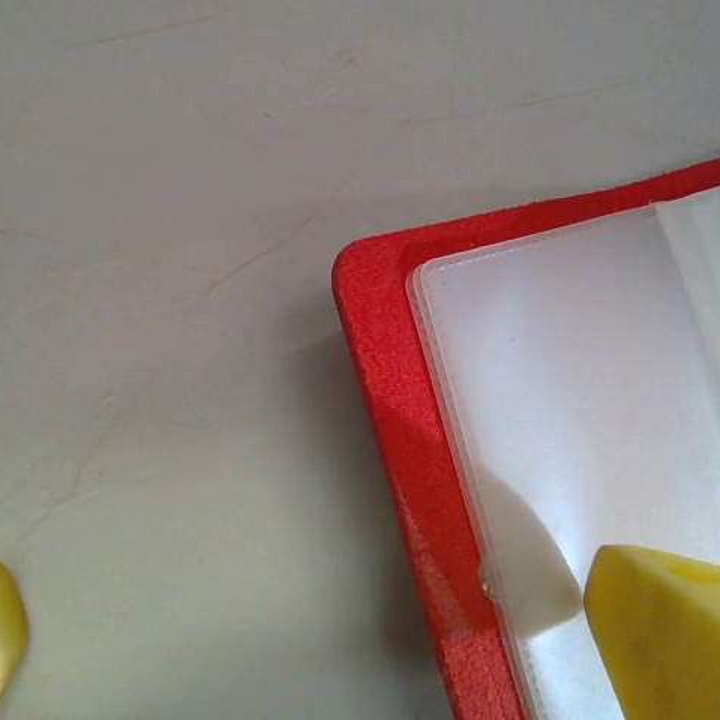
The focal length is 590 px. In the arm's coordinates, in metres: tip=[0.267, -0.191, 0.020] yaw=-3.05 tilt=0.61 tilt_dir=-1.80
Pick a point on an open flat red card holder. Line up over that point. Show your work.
Open flat red card holder: pixel (399, 452)
Going straight down, the gripper lands at: (280, 569)
Error right in the image ≈ 0.015 m
Error up in the image ≈ 0.021 m
Image right, in the arm's axes = (cos(yaw), sin(yaw)) = (cos(-3.05), sin(-3.05)) = (-0.996, -0.091)
Image up, in the arm's axes = (-sin(yaw), cos(yaw)) = (0.091, -0.996)
Move = error right * image right + error up * image up = 0.015 * (-0.996, -0.091) + 0.021 * (0.091, -0.996) = (-0.013, -0.022) m
Goal = tip + move = (0.267, -0.191) + (-0.013, -0.022) = (0.254, -0.213) m
Length of the move = sqrt((-0.013)^2 + (-0.022)^2) = 0.026 m
Already lined up (within 0.02 m)? 0.026 >= 0.02, so no
